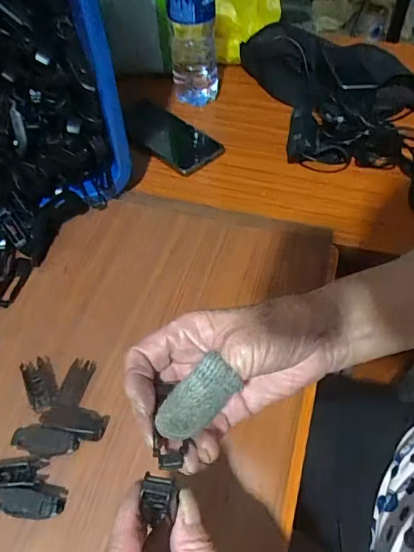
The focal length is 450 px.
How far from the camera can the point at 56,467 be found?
37.0 cm

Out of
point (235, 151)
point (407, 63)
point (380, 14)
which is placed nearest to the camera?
point (235, 151)

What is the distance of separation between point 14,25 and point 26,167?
0.143m

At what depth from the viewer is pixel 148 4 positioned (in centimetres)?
66.1

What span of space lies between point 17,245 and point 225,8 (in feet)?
1.983

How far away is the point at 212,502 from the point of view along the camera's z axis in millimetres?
343

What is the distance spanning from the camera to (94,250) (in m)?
0.501

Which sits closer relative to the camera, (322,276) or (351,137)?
(322,276)

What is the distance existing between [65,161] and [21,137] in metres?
0.050

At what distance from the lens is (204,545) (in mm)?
227

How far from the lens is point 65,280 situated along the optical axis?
18.97 inches

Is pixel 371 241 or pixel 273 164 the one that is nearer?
pixel 371 241

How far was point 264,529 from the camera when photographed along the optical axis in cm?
33.4

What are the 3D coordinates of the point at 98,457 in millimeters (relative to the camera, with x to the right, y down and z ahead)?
(-87, 146, 371)

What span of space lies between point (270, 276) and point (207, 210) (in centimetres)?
12.0

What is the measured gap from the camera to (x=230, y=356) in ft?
0.793

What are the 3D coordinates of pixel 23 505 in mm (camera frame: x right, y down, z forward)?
(-134, 168, 342)

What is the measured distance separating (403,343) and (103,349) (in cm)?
26.3

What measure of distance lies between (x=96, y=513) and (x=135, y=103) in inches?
24.90

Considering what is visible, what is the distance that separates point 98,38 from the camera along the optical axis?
409mm

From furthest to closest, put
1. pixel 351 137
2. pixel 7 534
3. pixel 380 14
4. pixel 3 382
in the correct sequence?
pixel 380 14 → pixel 351 137 → pixel 3 382 → pixel 7 534

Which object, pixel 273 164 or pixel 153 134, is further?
pixel 153 134

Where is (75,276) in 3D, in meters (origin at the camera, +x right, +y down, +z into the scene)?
(-0.138, 0.000, 0.483)
